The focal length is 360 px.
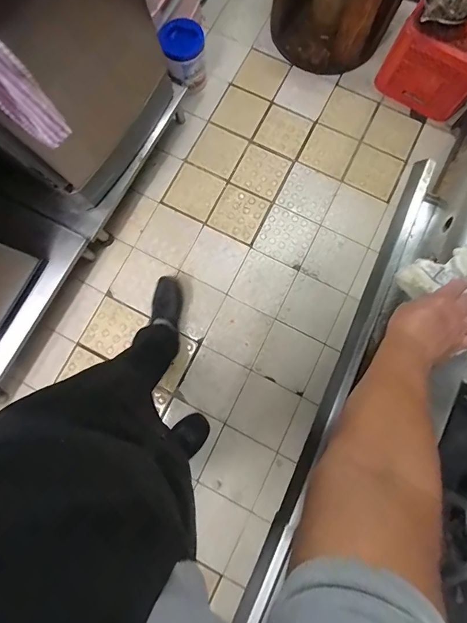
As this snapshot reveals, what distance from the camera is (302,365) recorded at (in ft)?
4.331

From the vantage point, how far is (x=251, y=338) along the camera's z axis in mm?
1337

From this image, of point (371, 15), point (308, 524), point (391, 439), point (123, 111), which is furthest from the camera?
point (371, 15)

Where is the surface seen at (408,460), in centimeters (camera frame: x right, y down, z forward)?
(14.5, 12.0, 31.2)

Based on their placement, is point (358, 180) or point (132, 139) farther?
point (358, 180)

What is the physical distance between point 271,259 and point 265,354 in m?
0.352

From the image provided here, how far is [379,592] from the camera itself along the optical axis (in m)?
0.214

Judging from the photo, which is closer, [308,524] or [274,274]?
[308,524]

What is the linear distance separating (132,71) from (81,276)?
2.376 ft

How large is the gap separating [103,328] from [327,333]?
0.813 m

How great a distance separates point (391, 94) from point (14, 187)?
1.419 meters

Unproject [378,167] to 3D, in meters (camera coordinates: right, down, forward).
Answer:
(0.581, -0.577, 1.362)

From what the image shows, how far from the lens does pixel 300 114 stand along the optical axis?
139.7cm

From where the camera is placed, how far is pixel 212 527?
124.6 centimetres

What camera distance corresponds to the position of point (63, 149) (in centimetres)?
99.1

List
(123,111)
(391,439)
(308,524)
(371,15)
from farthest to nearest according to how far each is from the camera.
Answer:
(371,15) → (123,111) → (391,439) → (308,524)

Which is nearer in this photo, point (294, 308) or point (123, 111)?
point (123, 111)

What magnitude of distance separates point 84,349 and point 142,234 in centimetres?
46.5

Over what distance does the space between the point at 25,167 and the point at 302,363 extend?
3.498 feet

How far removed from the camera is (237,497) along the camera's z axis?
1.268 meters

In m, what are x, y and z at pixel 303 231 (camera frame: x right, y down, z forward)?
(0.272, -0.315, 1.361)

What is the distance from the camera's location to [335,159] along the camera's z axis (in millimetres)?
1357

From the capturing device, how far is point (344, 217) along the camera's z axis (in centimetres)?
136.7
